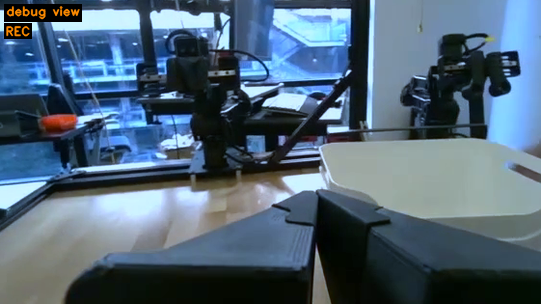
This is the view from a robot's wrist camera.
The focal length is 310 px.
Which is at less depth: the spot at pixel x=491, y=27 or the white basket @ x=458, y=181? The white basket @ x=458, y=181.
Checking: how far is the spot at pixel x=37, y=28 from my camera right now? 2495 mm.
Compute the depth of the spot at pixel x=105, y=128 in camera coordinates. 2326 mm.
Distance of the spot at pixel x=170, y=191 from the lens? 696 mm.
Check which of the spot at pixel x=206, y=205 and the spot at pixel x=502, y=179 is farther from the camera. The spot at pixel x=206, y=205.
